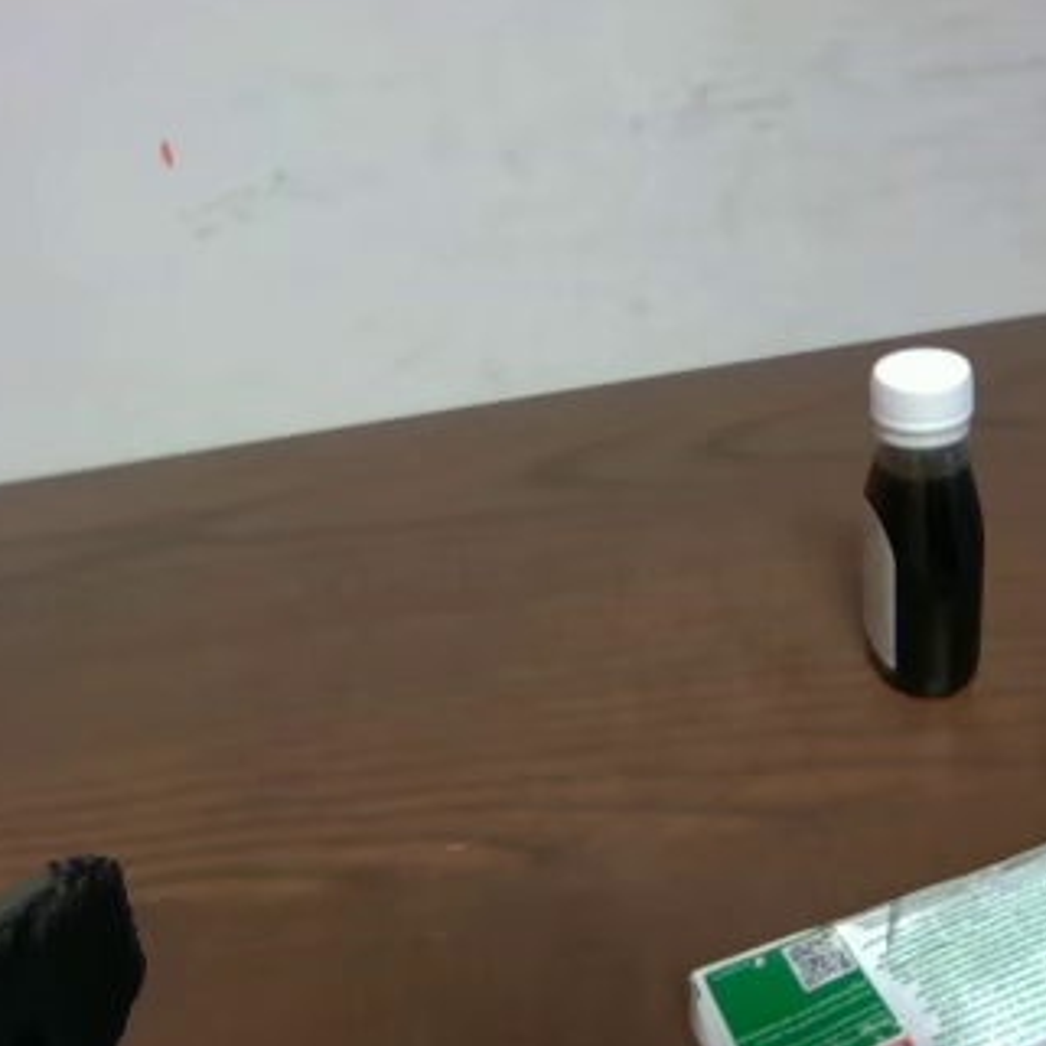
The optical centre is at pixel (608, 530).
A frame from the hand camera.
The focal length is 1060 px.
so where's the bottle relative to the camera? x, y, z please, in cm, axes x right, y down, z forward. 9.8, 0.4, 32.9
